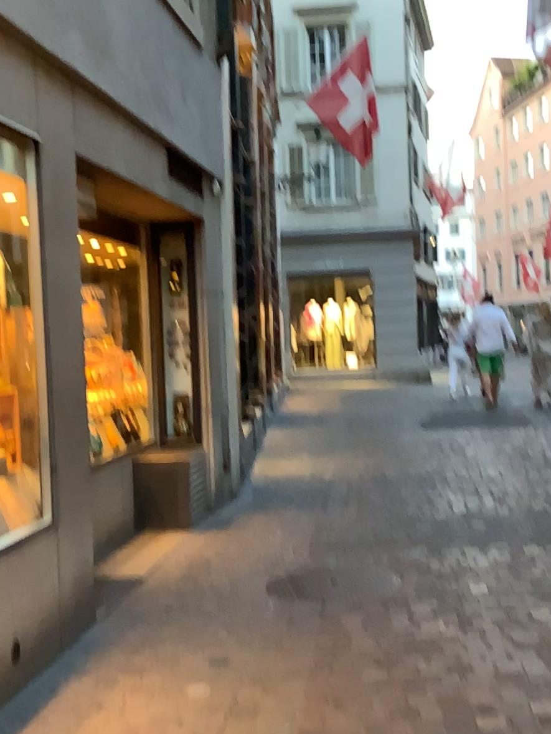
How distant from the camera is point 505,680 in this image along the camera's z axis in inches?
144

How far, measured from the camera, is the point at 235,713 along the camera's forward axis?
352cm

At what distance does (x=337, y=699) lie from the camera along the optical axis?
3.58 metres

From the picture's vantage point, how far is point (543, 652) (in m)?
3.94

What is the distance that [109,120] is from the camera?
492cm

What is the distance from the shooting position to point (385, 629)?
440cm

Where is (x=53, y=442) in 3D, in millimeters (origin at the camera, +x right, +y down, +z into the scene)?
(-965, 328, 4382)

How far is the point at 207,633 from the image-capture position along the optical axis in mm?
4441

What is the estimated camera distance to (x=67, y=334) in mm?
4485

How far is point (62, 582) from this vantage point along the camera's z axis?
14.2ft
